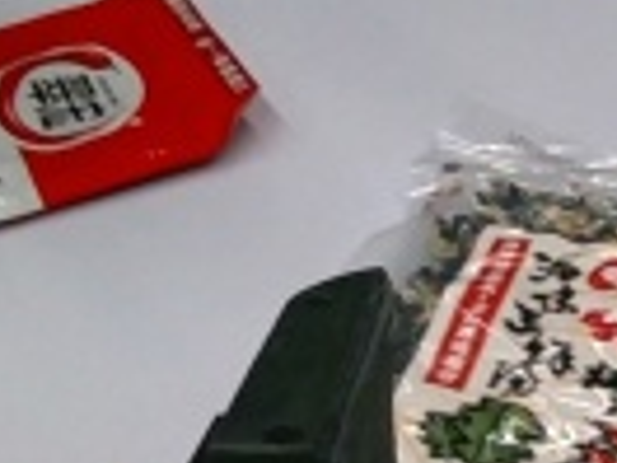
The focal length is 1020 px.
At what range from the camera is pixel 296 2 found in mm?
555

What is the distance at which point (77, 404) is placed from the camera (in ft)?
1.116

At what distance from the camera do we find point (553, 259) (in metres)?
0.348

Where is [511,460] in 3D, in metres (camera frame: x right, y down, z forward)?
(0.057, 0.065, 0.279)

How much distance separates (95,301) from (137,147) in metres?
0.088

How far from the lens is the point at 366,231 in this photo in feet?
1.293

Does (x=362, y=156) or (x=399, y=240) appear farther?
(x=362, y=156)

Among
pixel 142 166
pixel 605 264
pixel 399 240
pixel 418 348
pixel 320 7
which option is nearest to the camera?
pixel 418 348

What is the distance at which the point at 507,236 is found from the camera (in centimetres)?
36.1

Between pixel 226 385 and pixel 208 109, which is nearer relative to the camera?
pixel 226 385

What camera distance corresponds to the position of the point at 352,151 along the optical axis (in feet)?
1.435

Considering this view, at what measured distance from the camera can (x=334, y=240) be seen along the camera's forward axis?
1.284 ft

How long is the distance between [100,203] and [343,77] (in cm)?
13.1

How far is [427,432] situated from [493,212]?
113 mm

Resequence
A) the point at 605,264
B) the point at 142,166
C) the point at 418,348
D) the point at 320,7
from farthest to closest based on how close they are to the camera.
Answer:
the point at 320,7, the point at 142,166, the point at 605,264, the point at 418,348

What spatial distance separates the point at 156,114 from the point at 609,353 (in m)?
0.236

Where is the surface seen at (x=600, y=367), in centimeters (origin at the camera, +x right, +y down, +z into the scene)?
(9.0, 4.2, 30.3)

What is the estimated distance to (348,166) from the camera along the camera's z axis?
0.430 meters

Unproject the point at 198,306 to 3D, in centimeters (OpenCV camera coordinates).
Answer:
(-3.7, 2.7, 37.1)

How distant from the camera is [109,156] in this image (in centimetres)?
44.1

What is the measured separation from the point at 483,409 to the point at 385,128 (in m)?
0.185

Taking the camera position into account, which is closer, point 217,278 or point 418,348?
point 418,348

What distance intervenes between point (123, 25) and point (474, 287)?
0.260 metres
